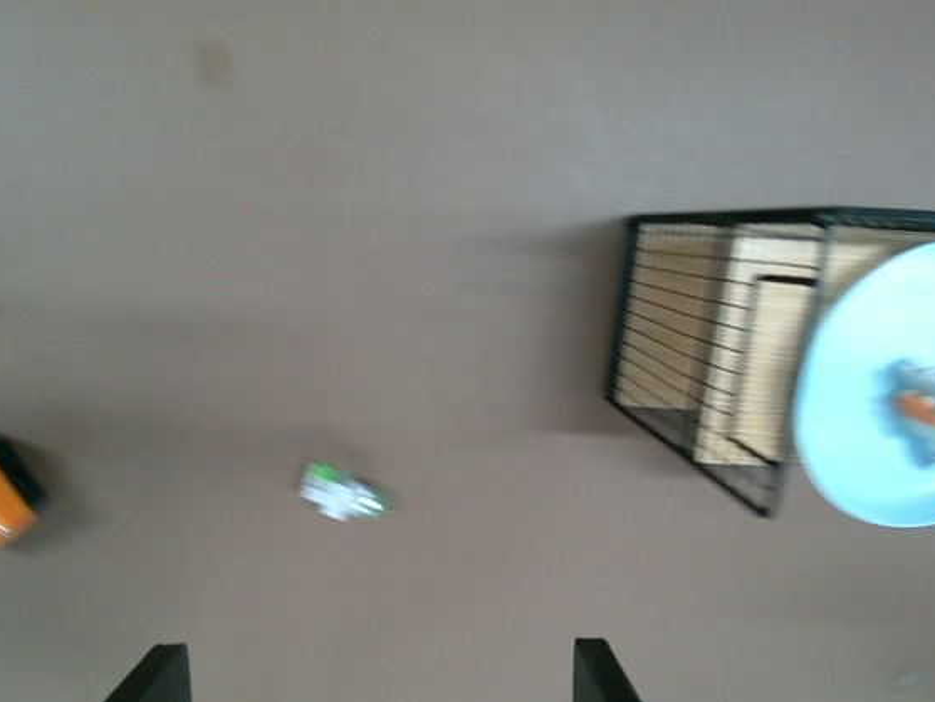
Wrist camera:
### Would the plate at column 867, row 422 be to the left of the fingers in this picture?
1. Yes 2. No
2

### Looking across the image horizontally, which side of the gripper fingers is the button on?
1. right 2. left
1

### Would the gripper's fingertips pass the button on a forward move of 10 cm?
1. Yes 2. No
2

